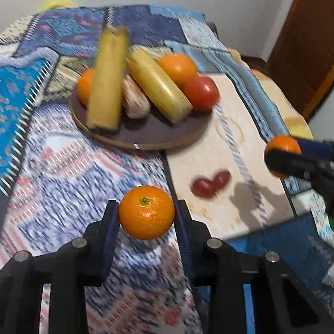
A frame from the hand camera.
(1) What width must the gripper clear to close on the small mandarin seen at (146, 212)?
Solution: 0.033 metres
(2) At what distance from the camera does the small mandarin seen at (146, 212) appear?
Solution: 0.105 metres
